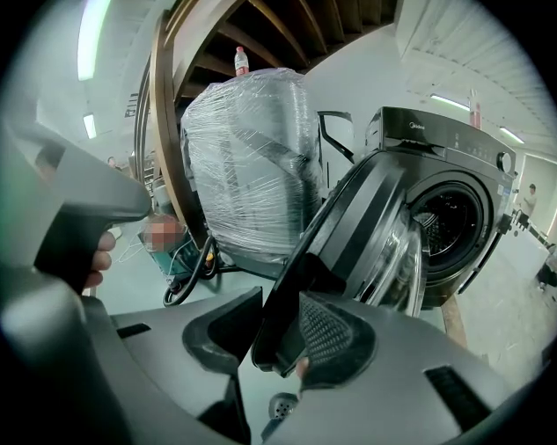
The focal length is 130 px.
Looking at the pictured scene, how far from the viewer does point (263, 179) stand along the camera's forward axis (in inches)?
20.17

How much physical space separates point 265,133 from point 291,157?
137 millimetres

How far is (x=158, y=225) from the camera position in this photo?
0.69m

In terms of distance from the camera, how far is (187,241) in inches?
31.74

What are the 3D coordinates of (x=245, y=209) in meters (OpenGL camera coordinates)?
(-0.154, 0.059, -0.600)

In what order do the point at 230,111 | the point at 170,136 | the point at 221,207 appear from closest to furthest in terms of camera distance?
the point at 230,111, the point at 221,207, the point at 170,136

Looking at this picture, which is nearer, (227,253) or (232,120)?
(232,120)

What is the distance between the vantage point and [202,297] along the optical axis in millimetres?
716

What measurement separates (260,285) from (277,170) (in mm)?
675

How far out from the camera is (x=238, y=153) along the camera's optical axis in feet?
1.61

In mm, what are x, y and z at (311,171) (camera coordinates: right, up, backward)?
(147, 228, -557)

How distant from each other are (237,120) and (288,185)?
0.33m

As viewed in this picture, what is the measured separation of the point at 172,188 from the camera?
863 mm

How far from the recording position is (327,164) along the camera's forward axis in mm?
1116

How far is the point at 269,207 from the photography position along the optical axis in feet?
1.84

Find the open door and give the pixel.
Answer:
[348,229]

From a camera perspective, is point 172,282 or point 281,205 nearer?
point 281,205

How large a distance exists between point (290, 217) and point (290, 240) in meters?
0.12
